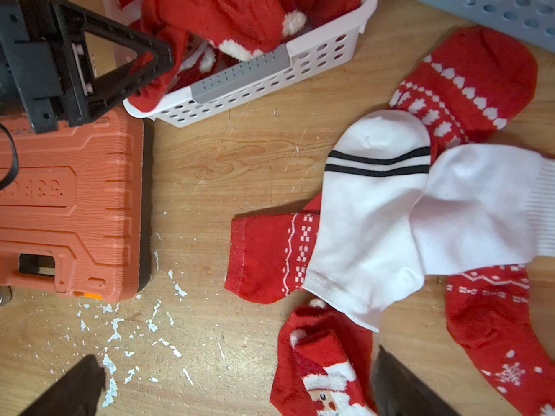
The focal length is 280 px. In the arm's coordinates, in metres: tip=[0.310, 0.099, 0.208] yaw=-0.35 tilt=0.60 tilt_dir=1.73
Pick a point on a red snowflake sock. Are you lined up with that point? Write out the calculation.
Red snowflake sock: at (498, 334)
Spot straight below the gripper: (297, 280)
Error right in the picture ≈ 0.139 m
Error up in the picture ≈ -0.024 m
Picture right, in the arm's axes = (cos(yaw), sin(yaw)) = (cos(-0.35), sin(-0.35)) = (0.939, -0.343)
Picture up, in the arm's axes = (-sin(yaw), cos(yaw)) = (0.343, 0.939)
Move = error right * picture right + error up * picture up = 0.139 * (0.939, -0.343) + (-0.024) * (0.343, 0.939) = (0.122, -0.070) m
Goal = tip + move = (0.310, 0.099) + (0.122, -0.070) = (0.432, 0.029) m
Distance to move = sqrt(0.122^2 + (-0.070)^2) = 0.141 m
Lined up (within 0.02 m)? 0.141 >= 0.02, so no
